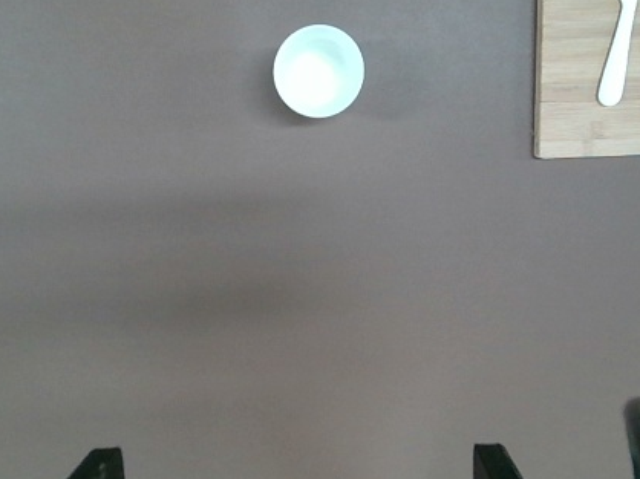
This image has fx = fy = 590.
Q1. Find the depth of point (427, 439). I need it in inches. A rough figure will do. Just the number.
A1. 26

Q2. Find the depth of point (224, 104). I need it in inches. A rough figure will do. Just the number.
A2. 23

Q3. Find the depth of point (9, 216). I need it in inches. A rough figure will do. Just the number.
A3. 24

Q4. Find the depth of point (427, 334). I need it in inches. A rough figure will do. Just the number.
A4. 25

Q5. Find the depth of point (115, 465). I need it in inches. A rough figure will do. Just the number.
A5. 6

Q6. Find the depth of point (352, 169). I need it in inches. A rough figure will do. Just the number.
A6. 24

